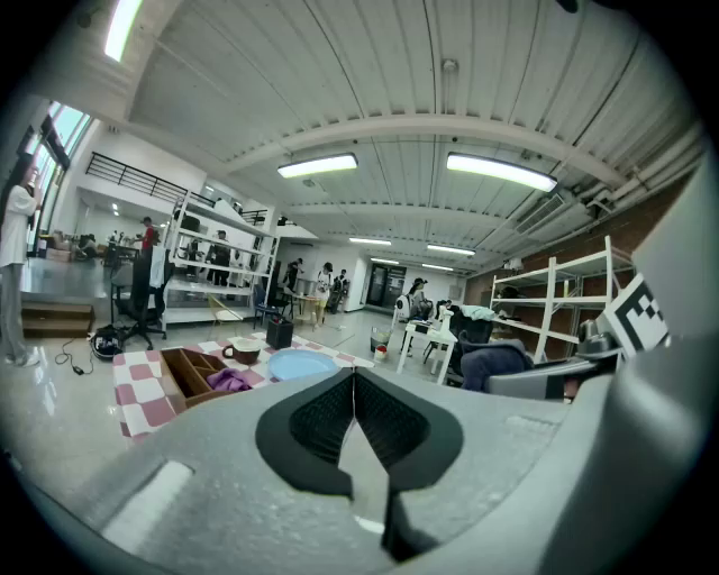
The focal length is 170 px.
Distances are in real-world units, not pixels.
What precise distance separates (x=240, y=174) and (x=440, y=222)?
4.295 metres

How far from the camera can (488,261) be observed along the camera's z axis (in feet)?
15.073

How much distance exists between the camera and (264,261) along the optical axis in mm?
3493

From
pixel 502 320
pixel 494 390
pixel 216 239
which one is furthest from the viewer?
pixel 502 320

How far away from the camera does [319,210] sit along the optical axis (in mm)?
3733

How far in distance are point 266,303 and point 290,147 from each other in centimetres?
285.8

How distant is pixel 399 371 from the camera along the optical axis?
73.87 inches

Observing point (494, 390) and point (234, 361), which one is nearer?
point (494, 390)

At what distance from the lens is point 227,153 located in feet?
6.567

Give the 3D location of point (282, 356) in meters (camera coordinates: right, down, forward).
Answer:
(-0.279, 0.281, 0.606)

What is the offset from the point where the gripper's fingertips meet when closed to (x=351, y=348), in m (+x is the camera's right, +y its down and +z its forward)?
(-0.066, 1.129, 2.909)

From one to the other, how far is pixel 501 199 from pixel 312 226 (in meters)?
4.608

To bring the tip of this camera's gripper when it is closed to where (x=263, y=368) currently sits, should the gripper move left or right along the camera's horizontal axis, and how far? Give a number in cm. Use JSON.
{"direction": "left", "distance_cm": 32.4}

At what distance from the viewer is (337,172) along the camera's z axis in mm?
2453

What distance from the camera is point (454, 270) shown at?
5.154m

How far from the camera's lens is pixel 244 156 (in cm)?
202.7

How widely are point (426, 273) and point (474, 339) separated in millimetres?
3823

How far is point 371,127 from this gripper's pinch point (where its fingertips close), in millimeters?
2031

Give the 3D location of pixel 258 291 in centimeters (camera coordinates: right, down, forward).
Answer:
(-175.2, 12.3, 289.4)

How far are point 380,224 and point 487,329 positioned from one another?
3.368 metres

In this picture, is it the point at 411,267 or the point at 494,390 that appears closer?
the point at 494,390

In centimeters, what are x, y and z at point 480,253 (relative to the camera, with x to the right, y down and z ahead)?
(382.0, -95.8, 442.2)

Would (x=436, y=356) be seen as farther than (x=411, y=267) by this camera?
No

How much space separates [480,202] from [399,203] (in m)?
1.493

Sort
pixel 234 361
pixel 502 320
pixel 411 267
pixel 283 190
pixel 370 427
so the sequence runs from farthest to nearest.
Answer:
pixel 411 267 → pixel 283 190 → pixel 502 320 → pixel 234 361 → pixel 370 427

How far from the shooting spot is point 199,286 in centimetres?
215.6

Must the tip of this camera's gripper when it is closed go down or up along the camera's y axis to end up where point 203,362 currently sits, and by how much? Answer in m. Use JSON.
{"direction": "down", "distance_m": 0.148}
